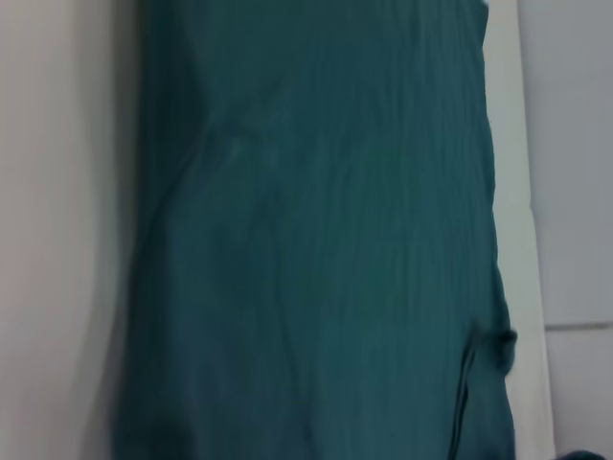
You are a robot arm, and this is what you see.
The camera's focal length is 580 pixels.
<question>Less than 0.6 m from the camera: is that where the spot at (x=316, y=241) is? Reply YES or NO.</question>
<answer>YES.</answer>
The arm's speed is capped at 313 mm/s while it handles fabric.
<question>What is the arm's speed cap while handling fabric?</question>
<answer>The arm's speed is capped at 313 mm/s.</answer>
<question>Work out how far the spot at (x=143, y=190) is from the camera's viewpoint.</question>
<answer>0.204 m.</answer>
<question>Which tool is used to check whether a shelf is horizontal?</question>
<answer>A spirit level.</answer>
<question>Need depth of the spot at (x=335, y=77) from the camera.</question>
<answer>0.340 m.</answer>
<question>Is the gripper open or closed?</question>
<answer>Can't tell; its jaws aren't clearly visible.</answer>
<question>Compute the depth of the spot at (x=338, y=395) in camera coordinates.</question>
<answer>0.298 m.</answer>
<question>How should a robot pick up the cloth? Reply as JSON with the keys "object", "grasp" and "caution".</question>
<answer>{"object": "cloth", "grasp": "pinch a fold or loose edge and lift slowly", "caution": "avoid snagging or dragging the fabric"}</answer>
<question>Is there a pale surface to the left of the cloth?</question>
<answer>Yes, there is.</answer>
